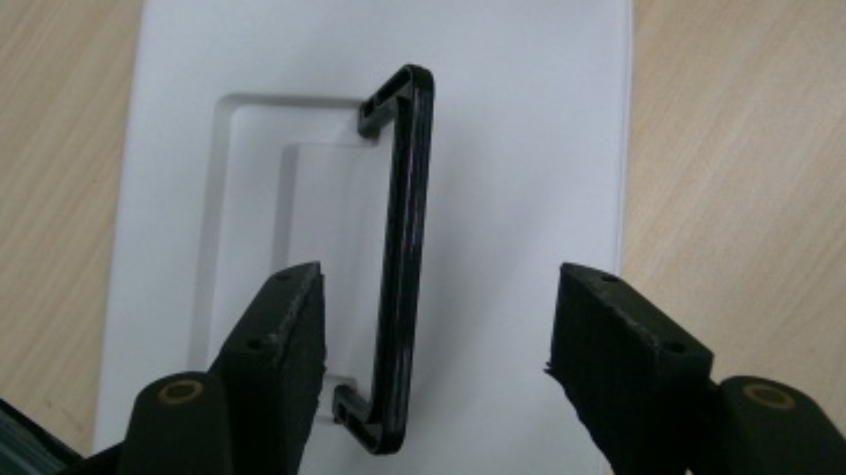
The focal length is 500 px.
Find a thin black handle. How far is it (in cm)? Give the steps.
Pixel: (397, 257)
Edges: (366, 450), (400, 69)
Span in pixels = sqrt((400 - 366)^2 + (450 - 69)^2) = 383 px
Actual span ≈ 10.6 cm
Distance from the camera = focal length * actual span / span in pixels = 500 * 10.6 / 383 = 13.8 cm
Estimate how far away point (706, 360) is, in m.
0.07
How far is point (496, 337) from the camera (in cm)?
17.0
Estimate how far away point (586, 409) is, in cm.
9.1
